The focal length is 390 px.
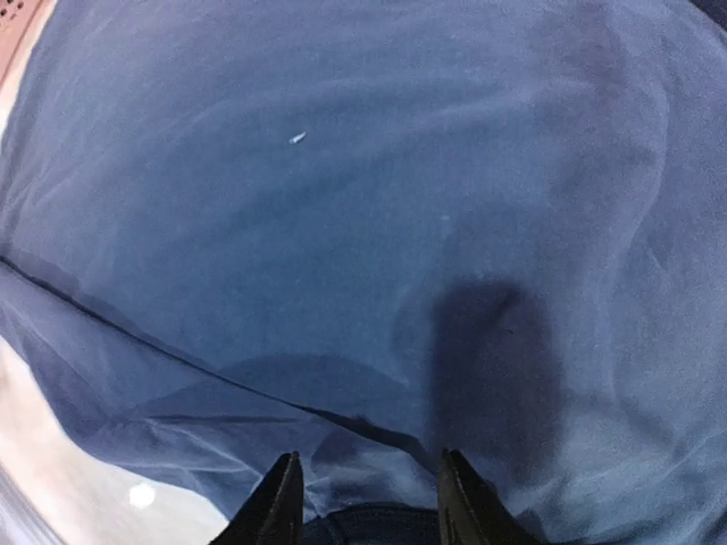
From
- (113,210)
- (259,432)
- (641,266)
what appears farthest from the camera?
(113,210)

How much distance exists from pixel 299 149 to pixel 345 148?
20 mm

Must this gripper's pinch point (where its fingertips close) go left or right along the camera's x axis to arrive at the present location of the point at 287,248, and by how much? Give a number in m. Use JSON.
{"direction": "left", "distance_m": 0.033}

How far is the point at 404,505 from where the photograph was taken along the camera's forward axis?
0.139m

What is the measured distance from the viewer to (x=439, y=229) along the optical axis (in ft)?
0.460

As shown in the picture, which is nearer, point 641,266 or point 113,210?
point 641,266

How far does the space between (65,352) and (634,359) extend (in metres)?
0.292

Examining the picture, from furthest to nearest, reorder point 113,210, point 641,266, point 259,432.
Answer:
point 113,210
point 259,432
point 641,266

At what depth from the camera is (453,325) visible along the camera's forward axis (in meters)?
0.138

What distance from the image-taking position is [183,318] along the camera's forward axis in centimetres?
16.8

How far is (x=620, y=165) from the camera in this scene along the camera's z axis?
123mm

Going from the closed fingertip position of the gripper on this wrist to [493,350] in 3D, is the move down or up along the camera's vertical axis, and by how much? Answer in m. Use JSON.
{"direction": "up", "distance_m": 0.024}

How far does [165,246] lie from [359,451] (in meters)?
0.129

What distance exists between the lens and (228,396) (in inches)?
6.25

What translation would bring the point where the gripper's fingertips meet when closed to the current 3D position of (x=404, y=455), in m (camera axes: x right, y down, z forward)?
(0.014, 0.020, 0.047)

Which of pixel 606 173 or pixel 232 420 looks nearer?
pixel 606 173

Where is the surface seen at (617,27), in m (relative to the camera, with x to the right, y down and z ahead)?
(0.110, -0.107, 0.121)

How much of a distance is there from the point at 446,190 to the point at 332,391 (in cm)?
9.0

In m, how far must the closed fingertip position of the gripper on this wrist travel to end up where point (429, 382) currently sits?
0.053

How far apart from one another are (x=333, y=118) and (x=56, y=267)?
203mm

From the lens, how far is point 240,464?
150mm

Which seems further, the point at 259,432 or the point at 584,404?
the point at 259,432

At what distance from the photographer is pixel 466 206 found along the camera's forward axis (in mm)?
138

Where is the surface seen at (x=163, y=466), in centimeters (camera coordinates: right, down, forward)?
(-10.0, 9.6, 15.6)

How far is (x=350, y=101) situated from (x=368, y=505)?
16.8cm

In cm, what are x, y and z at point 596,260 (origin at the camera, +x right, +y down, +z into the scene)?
(8.5, -0.4, 12.6)

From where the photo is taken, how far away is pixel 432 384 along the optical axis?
140 mm
